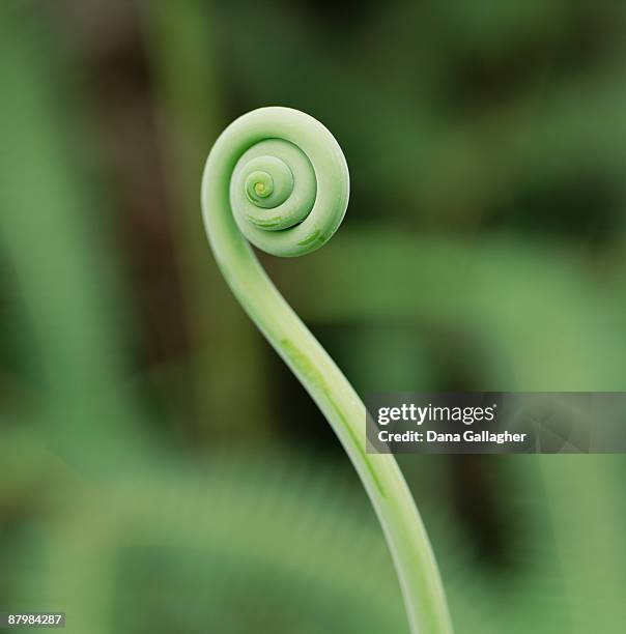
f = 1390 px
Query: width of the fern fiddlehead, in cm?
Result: Around 2.3 cm, I'd say.
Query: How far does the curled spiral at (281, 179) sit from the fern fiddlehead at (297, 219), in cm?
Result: About 0.7 cm apart.
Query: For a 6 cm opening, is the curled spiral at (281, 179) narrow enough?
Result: yes
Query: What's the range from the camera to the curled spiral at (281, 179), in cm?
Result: 23.0 cm, roughly.
